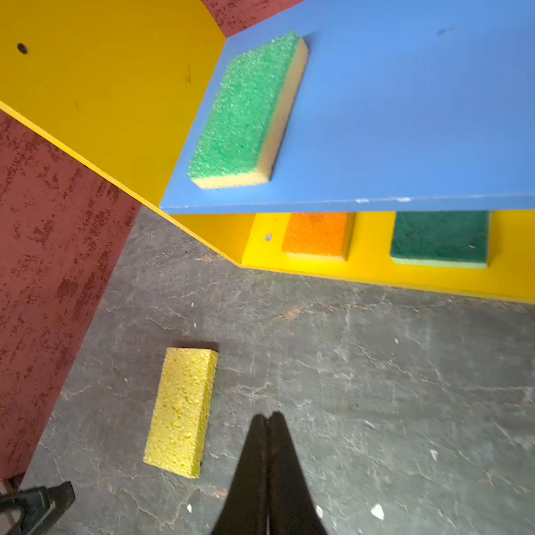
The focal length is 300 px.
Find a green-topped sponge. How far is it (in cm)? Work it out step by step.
Location: (252, 106)
Edge pixels: (224, 187), (271, 41)
Size in pixels = sqrt((271 - 224)**2 + (187 - 41)**2) = 153 px
Actual size ~ 11.8 cm
Depth = focal length * actual size / size in pixels = 300 * 11.8 / 153 = 23.1 cm
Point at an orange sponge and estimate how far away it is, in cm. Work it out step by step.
Location: (318, 238)
Edge pixels: (285, 234), (351, 237)
Size in pixels = sqrt((351 - 285)**2 + (237 - 234)**2) = 66 px
Actual size ~ 7.0 cm
Depth = focal length * actual size / size in pixels = 300 * 7.0 / 66 = 31.8 cm
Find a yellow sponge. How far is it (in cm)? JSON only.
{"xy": [181, 413], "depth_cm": 33.7}
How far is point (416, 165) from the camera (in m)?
0.156
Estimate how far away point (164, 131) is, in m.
0.278
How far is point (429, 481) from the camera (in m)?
0.217
